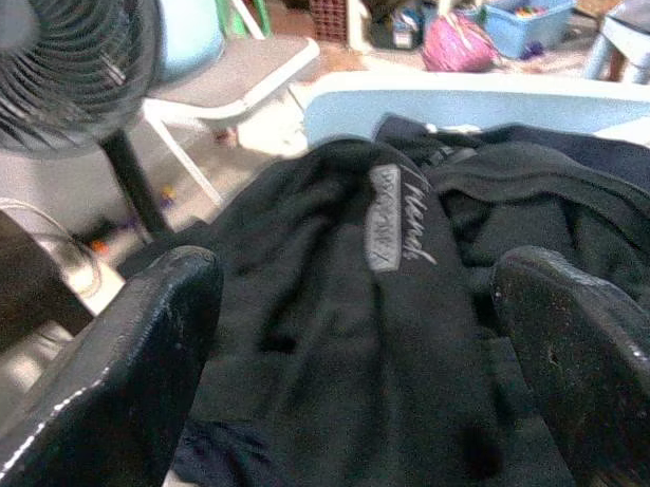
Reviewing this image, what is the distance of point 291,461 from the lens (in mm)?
154

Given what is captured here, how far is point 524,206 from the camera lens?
0.663 ft

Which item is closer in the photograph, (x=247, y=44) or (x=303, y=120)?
(x=303, y=120)

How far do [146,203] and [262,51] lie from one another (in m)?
0.50

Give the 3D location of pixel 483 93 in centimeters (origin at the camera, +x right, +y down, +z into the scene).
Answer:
(11.4, -10.8, 30.5)

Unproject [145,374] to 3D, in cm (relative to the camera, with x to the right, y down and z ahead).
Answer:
(-2.7, 1.9, 6.4)

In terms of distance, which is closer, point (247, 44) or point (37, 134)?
point (37, 134)

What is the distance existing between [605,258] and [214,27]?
100.9cm

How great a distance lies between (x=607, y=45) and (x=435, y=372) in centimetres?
149.4

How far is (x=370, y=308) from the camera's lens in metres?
0.19

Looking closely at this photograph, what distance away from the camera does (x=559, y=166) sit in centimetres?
20.4

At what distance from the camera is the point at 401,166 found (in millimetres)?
229

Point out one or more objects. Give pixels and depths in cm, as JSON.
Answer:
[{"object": "grey label", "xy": [397, 214], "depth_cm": 21.3}]

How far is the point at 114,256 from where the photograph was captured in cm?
113.5

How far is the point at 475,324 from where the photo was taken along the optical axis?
17.2 cm

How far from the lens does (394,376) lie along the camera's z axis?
168mm

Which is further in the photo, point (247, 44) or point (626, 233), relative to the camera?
point (247, 44)
